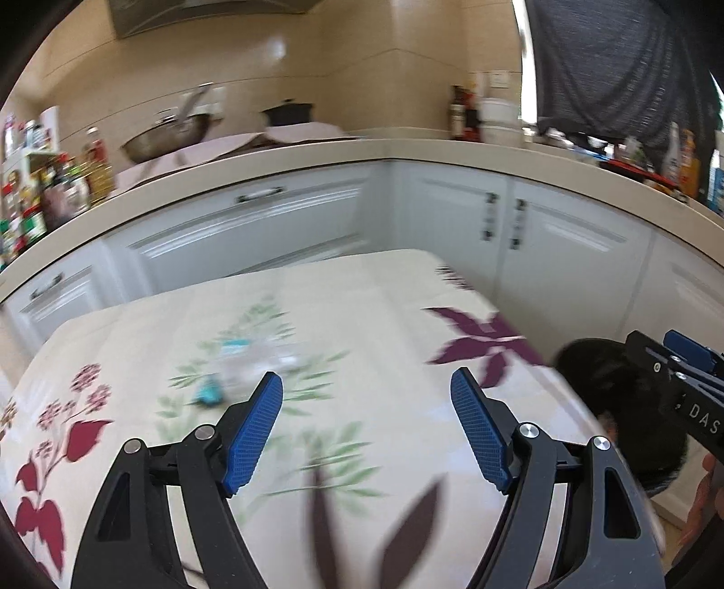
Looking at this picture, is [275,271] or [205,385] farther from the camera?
[275,271]

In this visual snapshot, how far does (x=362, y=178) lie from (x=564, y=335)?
0.690 meters

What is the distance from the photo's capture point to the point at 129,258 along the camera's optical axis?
0.453 metres

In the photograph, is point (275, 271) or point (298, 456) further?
point (275, 271)

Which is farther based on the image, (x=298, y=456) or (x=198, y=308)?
(x=198, y=308)

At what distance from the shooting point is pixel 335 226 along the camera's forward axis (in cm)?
77.7

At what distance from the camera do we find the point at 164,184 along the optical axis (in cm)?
43.1

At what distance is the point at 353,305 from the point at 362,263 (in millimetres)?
107

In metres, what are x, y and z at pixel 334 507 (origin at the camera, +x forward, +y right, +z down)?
(0.133, -0.019, 0.121)

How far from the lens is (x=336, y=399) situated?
0.674ft

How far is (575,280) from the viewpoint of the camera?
47.5 centimetres

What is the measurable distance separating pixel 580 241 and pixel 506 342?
39.5 cm

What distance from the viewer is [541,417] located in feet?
0.560

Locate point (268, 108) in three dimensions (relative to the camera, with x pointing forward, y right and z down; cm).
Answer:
(92.2, -42.1, -84.1)

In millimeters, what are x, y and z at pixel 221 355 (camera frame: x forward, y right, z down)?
(247, -144, 51)

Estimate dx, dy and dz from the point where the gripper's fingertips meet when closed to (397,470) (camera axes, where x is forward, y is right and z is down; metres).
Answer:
(0.023, 0.020, 0.071)

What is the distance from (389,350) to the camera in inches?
9.77

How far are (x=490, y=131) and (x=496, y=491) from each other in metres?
1.092

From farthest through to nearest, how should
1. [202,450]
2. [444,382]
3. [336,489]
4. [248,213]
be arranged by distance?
[248,213]
[444,382]
[336,489]
[202,450]

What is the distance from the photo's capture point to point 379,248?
92.2 centimetres

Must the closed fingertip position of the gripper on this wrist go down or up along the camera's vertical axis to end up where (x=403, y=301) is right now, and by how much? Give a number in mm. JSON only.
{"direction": "up", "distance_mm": 39}

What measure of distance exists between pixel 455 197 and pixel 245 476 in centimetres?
72.4

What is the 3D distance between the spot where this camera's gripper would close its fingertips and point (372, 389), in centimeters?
8.8

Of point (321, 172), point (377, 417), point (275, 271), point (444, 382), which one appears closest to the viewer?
point (377, 417)

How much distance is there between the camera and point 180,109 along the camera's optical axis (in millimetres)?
665

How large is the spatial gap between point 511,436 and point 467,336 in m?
0.194

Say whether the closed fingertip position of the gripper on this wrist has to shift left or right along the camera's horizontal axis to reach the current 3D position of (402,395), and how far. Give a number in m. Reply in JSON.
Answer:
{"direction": "right", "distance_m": 0.029}
